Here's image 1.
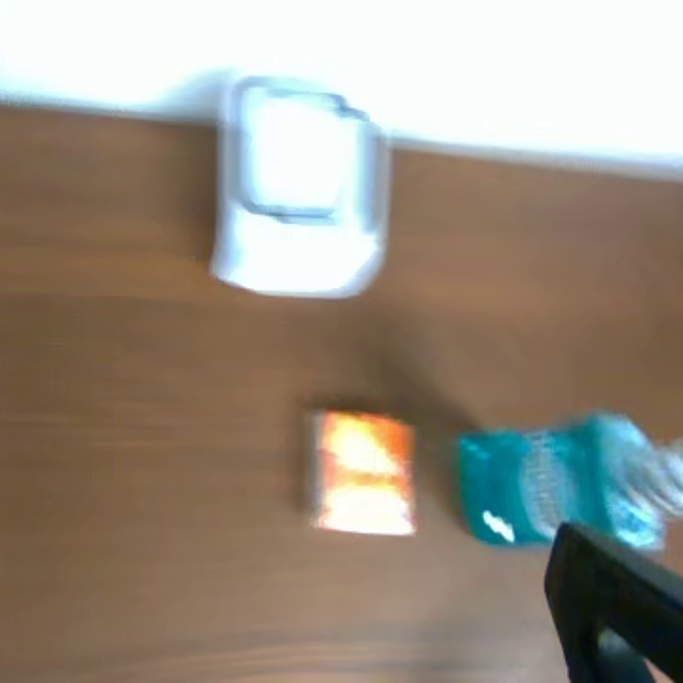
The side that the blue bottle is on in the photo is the right.
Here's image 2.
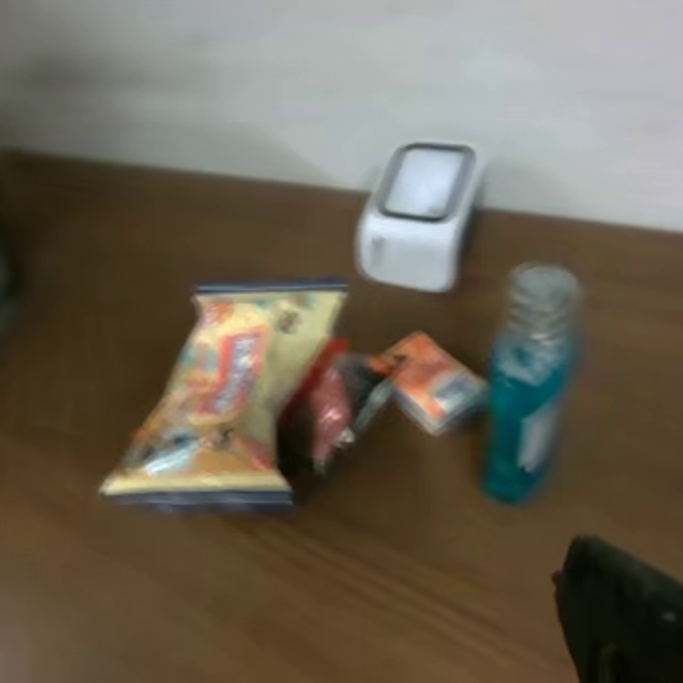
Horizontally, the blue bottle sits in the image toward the right.
